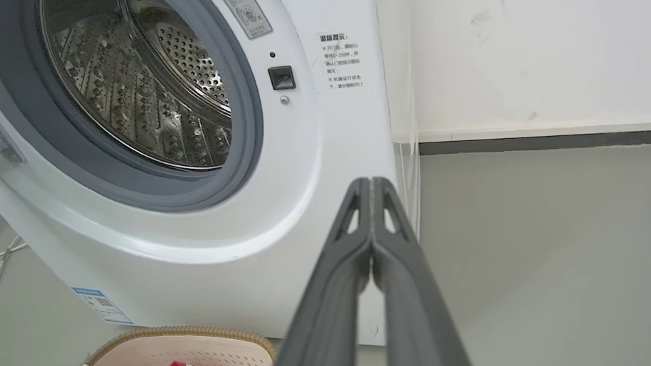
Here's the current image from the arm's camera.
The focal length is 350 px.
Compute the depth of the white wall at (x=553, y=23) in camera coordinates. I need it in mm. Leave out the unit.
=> 722
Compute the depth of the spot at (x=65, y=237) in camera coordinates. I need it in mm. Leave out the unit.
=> 567
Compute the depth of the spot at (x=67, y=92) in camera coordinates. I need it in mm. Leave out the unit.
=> 529
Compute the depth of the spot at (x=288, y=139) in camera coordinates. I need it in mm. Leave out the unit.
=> 382
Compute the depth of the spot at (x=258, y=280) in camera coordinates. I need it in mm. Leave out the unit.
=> 523
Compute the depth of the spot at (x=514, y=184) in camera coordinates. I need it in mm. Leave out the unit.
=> 839
